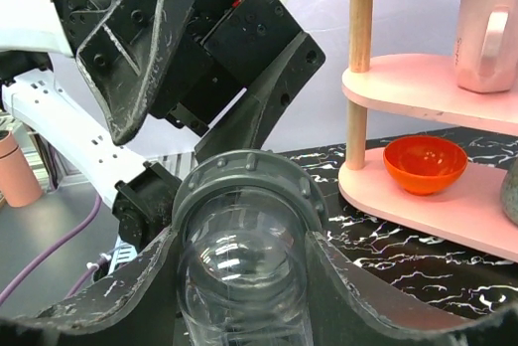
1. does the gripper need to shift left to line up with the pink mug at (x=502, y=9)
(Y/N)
N.
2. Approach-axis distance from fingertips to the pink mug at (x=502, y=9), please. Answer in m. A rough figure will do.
0.29m.
